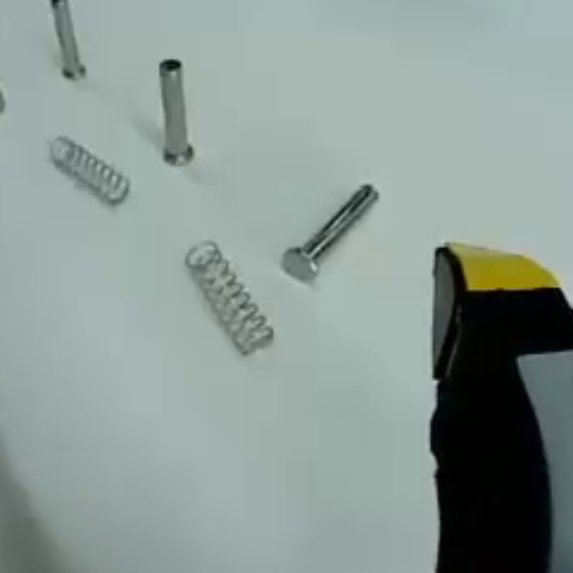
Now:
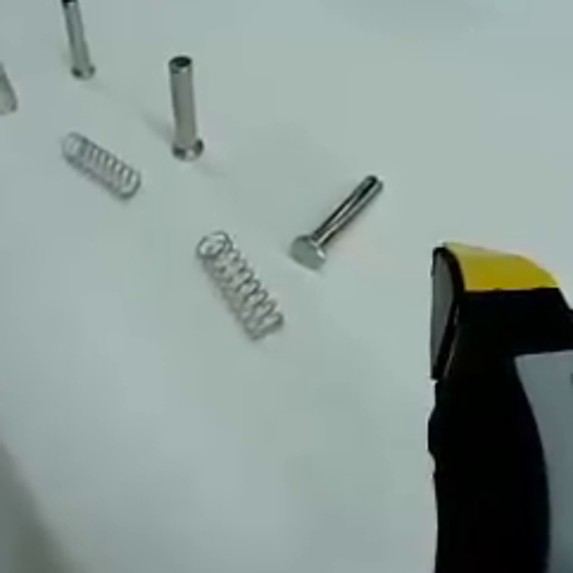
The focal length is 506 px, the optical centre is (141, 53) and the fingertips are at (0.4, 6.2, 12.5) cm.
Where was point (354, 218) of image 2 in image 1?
[348, 228]
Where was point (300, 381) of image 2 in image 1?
[294, 393]
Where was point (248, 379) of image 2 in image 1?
[242, 390]
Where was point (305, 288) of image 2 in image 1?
[297, 301]
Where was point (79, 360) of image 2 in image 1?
[69, 366]
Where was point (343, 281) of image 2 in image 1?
[337, 293]
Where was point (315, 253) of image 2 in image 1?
[307, 265]
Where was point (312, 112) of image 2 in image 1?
[305, 119]
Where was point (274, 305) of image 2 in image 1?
[264, 319]
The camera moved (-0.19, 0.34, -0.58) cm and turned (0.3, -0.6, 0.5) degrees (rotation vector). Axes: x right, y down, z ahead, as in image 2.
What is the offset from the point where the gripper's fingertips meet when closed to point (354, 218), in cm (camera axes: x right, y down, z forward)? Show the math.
Match in image 1: (348, 228)
Lens distortion: too large to triangulate
Estimated depth: about 22.4 cm
Right of the camera: about 10.5 cm
Down from the camera: about 8.1 cm
Offset = (right, down, depth) - fingertips = (10.5, 8.1, 22.4) - (0.4, 6.2, 12.5) = (10.1, 1.9, 9.9) cm
Would closing now pinch that exact spot? no
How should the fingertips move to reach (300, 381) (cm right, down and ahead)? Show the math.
Match in image 1: (294, 393)
Lens distortion: too large to triangulate
Estimated depth: about 15.3 cm
Right of the camera: about 6.0 cm
Down from the camera: about 12.3 cm
Offset = (right, down, depth) - fingertips = (6.0, 12.3, 15.3) - (0.4, 6.2, 12.5) = (5.6, 6.1, 2.8) cm
Would closing now pinch that exact spot? no
